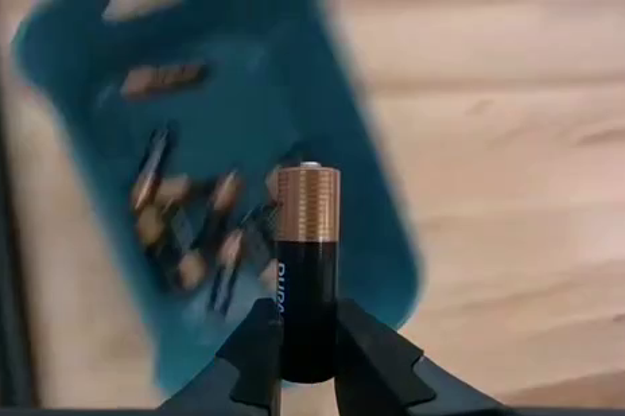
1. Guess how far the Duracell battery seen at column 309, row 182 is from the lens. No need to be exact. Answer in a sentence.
The camera sees the Duracell battery seen at column 309, row 182 at a depth of 0.09 meters.
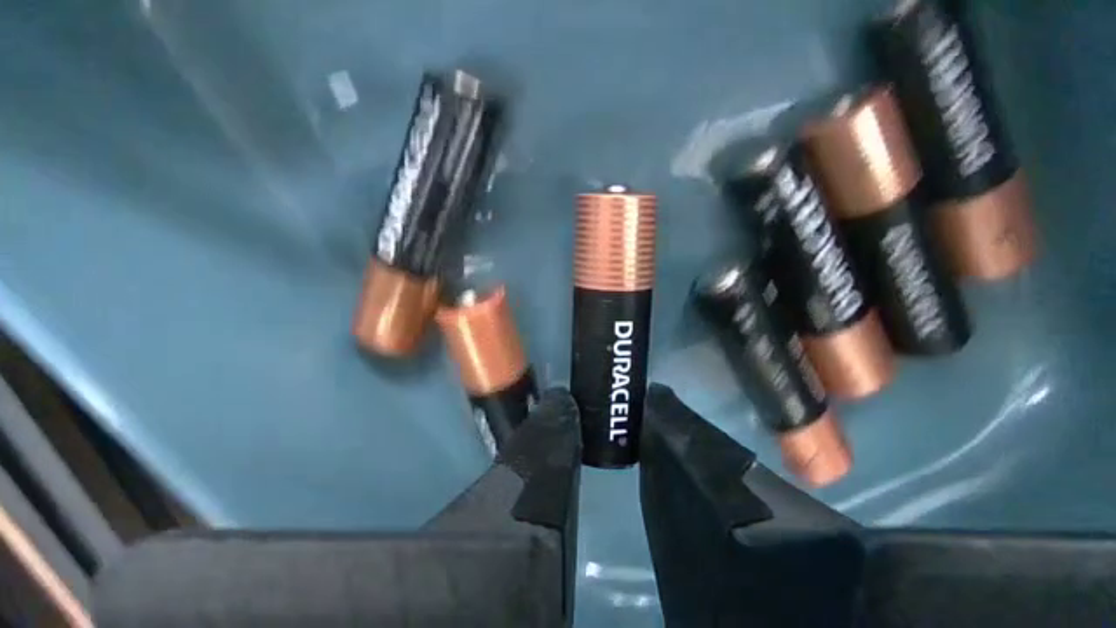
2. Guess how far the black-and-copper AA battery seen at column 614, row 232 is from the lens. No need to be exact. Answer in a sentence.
The camera sees the black-and-copper AA battery seen at column 614, row 232 at a depth of 0.09 meters.
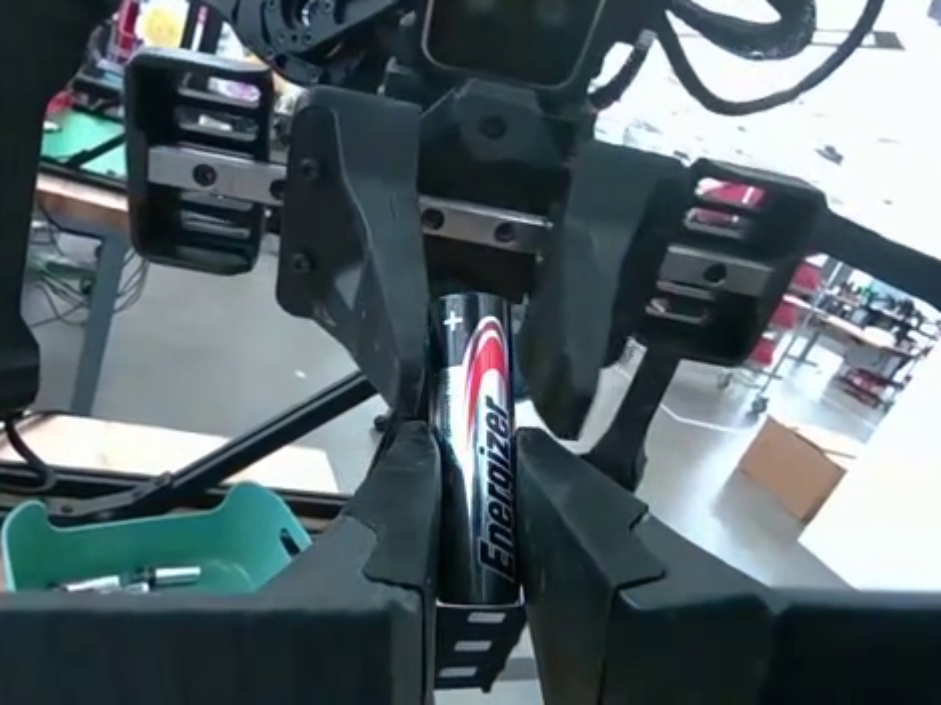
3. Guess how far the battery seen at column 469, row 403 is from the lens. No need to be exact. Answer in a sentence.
The camera sees the battery seen at column 469, row 403 at a depth of 0.10 meters.
